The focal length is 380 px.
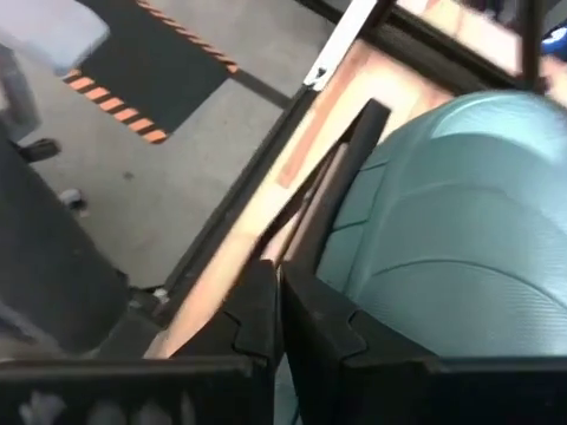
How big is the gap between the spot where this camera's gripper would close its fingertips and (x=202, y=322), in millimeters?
193

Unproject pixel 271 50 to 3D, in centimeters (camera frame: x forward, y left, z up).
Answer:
(160.7, 5.5, 67.9)

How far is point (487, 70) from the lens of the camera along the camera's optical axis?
1.596ft

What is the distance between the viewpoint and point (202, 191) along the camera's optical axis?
1.241 metres

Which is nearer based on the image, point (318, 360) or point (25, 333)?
point (318, 360)

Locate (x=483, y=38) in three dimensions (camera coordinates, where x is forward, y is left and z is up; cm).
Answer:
(54.4, -27.1, 23.7)

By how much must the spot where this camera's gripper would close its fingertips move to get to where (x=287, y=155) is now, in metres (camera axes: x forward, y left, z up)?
(0.258, -0.002, 0.072)

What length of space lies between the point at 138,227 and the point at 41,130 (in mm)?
456

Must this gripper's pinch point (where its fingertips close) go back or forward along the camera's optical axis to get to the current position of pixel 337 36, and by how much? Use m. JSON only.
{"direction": "forward", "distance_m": 0.294}

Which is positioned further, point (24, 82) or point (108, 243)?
point (108, 243)

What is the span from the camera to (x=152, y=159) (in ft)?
4.042

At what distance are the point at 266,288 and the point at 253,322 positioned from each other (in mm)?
16

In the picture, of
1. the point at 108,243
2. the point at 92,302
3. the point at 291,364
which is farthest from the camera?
the point at 108,243

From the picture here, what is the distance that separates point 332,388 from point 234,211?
10.68 inches

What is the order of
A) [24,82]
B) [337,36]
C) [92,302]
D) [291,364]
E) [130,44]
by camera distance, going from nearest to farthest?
[291,364]
[337,36]
[92,302]
[24,82]
[130,44]

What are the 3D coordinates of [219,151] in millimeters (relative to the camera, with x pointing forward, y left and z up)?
(1323, 225, 211)

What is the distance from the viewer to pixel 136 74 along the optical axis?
4.420ft

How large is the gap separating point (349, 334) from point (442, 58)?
1.639 ft

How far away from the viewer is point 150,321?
0.727ft

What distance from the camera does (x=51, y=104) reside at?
120.6 cm

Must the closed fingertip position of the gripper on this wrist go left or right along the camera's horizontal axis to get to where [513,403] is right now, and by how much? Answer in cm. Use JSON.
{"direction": "right", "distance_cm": 2.1}

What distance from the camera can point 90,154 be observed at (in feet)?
3.861

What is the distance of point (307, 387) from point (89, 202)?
1194mm

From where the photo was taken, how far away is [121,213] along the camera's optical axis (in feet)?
3.705

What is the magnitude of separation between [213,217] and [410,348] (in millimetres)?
269

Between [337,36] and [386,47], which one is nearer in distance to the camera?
[337,36]

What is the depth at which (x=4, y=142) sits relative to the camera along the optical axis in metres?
0.481
